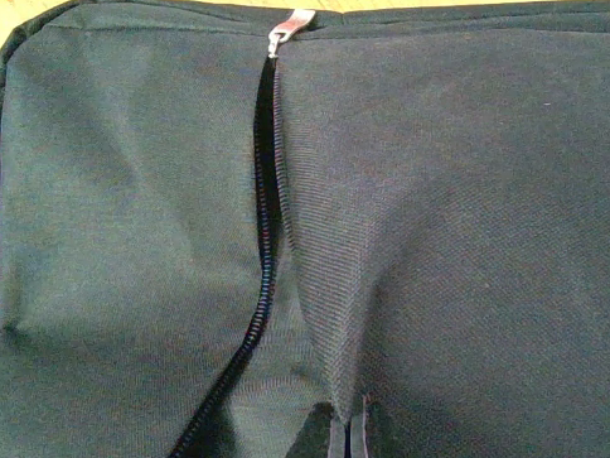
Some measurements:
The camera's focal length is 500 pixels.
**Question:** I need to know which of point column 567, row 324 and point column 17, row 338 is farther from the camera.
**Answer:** It would be point column 17, row 338.

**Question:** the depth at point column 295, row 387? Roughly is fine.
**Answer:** It's roughly 14 cm from the lens.

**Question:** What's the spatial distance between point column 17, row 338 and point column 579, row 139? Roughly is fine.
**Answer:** 20 cm

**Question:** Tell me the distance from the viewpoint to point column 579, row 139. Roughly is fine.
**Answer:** Its depth is about 15 cm.

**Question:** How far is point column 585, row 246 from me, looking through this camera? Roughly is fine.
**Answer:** The depth is 14 cm.

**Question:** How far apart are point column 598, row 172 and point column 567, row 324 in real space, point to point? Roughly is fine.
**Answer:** Best guess: 5 cm.

